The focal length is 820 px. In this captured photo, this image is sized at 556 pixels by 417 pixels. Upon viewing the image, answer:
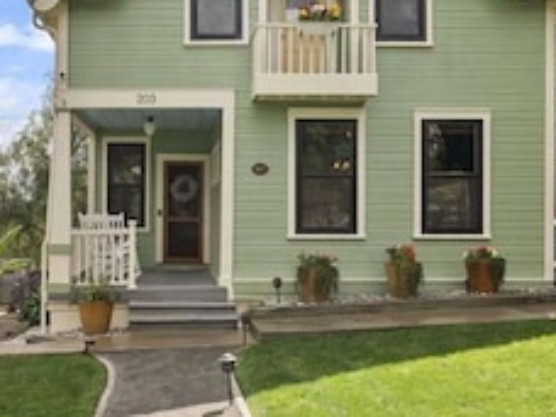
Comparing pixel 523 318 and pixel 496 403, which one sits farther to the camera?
pixel 523 318

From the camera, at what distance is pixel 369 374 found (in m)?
8.50

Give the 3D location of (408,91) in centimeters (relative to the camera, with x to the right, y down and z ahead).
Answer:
(202, -186, 1327)

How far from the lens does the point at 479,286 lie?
42.6 ft

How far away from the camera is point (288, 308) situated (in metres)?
12.1

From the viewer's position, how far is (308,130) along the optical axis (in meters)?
13.0

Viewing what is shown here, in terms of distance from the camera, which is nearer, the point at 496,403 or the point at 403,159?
the point at 496,403

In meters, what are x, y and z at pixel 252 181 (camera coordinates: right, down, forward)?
(-0.43, -0.43, 12.87)

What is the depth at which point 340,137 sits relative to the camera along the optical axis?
13126 mm

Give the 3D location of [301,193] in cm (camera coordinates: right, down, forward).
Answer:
(33, -24, 1305)

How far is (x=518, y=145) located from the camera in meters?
13.5

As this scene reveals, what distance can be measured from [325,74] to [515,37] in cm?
330

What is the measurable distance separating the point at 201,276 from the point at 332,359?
15.6 feet

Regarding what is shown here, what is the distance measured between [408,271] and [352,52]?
345 centimetres

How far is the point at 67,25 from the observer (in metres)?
12.5

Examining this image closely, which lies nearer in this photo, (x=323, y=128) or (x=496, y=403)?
(x=496, y=403)

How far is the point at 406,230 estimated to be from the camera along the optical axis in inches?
520

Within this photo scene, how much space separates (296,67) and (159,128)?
3.19 meters

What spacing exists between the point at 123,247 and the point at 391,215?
167 inches

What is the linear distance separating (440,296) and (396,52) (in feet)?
12.7

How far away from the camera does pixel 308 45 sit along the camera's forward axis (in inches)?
497
